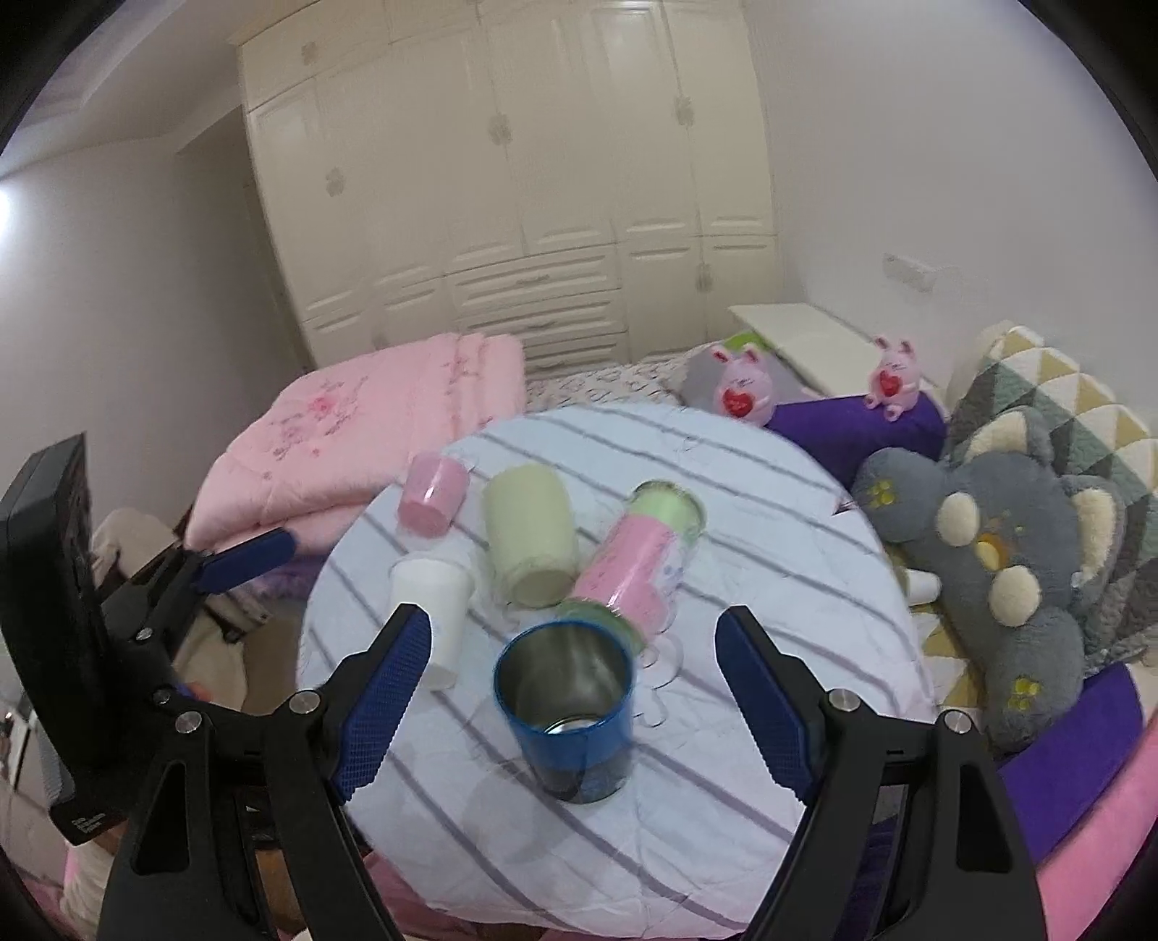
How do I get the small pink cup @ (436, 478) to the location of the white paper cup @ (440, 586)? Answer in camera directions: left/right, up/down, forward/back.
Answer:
0.039 m right / 0.084 m down / 0.121 m back
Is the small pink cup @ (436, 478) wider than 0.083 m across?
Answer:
No
